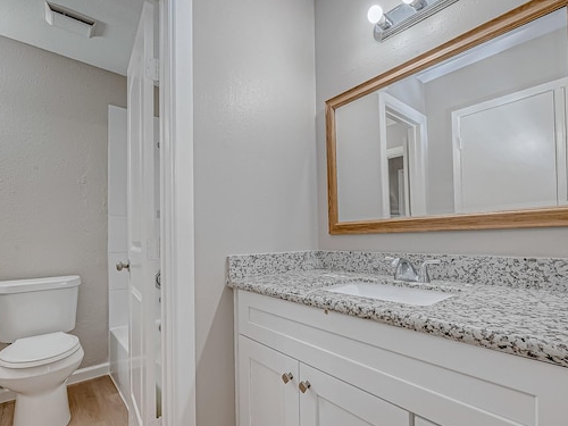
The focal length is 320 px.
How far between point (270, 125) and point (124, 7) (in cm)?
122

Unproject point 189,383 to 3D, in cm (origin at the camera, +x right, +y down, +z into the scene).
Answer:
(-35, 64, 122)

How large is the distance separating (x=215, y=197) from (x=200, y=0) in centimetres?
81

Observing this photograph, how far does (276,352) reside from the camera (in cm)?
110

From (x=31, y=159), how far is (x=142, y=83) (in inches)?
55.7

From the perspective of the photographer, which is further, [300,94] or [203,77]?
[300,94]

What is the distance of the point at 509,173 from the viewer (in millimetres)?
1057

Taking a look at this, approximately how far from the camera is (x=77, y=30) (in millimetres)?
2058

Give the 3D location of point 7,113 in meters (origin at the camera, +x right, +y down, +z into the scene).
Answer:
(-1.82, -0.66, 2.17)

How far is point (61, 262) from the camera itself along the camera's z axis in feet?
7.59

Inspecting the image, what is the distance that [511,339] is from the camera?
555mm

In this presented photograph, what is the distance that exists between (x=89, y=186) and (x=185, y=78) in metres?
1.64

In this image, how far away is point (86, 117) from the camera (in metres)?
2.47

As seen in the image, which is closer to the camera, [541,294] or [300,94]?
[541,294]

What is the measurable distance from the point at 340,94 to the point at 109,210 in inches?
77.2

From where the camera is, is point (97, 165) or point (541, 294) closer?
point (541, 294)

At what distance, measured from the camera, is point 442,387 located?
0.67 meters

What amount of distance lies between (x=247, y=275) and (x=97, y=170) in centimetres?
179

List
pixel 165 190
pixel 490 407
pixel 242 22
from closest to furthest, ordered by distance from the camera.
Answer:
pixel 490 407, pixel 165 190, pixel 242 22

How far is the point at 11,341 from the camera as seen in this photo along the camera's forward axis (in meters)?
2.03

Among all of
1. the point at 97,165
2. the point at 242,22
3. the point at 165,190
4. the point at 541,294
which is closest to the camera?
the point at 541,294

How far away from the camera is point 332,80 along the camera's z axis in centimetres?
166

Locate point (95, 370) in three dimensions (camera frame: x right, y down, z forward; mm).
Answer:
(-1389, 1168, 2436)
